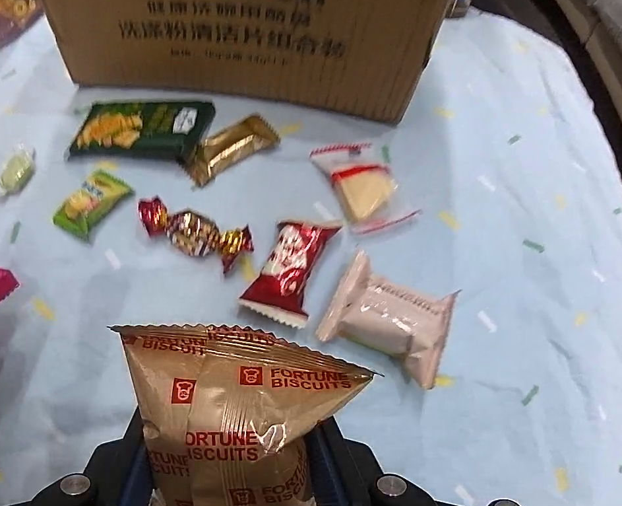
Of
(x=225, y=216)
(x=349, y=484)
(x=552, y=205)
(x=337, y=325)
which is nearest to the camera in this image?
(x=349, y=484)

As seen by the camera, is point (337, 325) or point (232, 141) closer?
point (337, 325)

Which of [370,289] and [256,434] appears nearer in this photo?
[256,434]

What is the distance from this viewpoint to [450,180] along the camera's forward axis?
0.821ft

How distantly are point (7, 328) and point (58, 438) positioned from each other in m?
0.068

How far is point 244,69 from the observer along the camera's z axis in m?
0.230

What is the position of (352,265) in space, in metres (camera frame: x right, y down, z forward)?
(0.021, 0.006, 0.200)

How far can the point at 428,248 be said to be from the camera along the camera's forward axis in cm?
22.5

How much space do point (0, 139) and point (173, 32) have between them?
15.0 cm

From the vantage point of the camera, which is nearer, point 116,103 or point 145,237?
point 145,237

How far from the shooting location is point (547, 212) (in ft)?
0.834

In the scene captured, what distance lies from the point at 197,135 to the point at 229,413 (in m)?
0.181

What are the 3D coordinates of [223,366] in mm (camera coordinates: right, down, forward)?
(-20, 27, 92)

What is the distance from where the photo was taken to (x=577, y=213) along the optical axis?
261 mm

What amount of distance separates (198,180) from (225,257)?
54mm

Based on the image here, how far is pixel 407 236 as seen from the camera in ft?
0.743

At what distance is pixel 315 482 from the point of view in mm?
88

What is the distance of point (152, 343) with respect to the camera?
0.305 ft

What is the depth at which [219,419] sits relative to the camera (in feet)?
0.272

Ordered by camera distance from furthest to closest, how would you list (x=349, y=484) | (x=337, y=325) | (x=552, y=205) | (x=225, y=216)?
(x=552, y=205) → (x=225, y=216) → (x=337, y=325) → (x=349, y=484)

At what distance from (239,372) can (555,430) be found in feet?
0.666

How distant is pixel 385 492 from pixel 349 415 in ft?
0.374

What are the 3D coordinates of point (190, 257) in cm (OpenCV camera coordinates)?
(-6.2, 0.2, 20.3)
